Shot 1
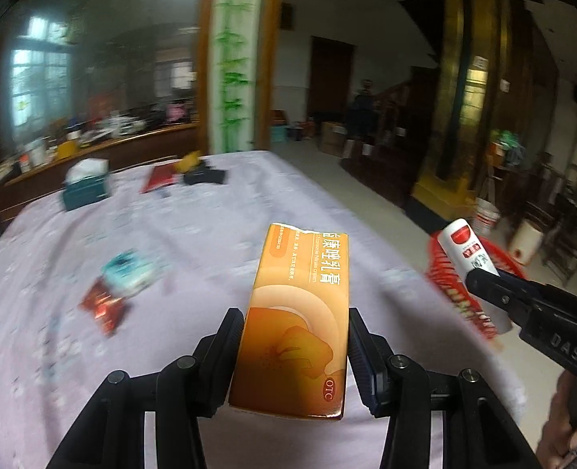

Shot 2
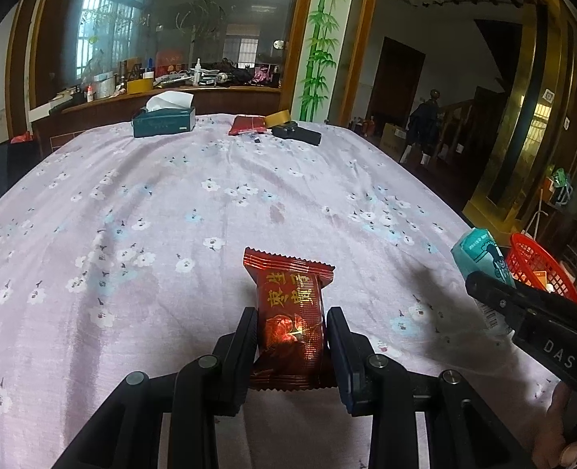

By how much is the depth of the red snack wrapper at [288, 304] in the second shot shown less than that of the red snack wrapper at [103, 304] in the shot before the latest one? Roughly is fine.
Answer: 10 cm
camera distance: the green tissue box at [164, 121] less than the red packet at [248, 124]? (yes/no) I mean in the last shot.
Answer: yes
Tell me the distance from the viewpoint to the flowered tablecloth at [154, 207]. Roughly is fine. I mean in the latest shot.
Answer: 26 cm
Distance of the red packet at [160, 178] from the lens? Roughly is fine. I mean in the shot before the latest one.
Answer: 54 cm
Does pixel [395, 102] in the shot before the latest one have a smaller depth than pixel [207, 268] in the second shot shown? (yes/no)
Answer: no
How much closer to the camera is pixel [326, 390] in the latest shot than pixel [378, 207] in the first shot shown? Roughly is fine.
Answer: 211 cm
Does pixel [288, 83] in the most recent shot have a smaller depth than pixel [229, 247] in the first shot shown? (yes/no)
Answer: no
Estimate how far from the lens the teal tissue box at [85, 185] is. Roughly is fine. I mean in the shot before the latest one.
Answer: 44 cm
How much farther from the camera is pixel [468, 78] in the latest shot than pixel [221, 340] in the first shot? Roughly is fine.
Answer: 302 cm
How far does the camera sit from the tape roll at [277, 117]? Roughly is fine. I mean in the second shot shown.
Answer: 58 cm
